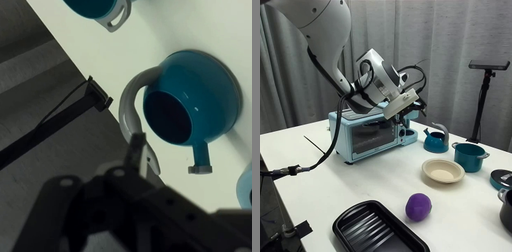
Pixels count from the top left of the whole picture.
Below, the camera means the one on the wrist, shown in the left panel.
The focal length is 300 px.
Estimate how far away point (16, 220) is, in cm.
64.7
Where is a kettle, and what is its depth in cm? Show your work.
Position in the image: (205, 93)
Endpoints: (131, 79), (229, 129)
Span in pixels = sqrt((229 - 131)^2 + (129 - 79)^2) = 110 px
Actual span: about 13.2 cm
Distance from the camera = focal length * actual span / span in pixels = 300 * 13.2 / 110 = 36.0 cm
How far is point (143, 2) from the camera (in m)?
0.378
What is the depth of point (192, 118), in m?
0.327
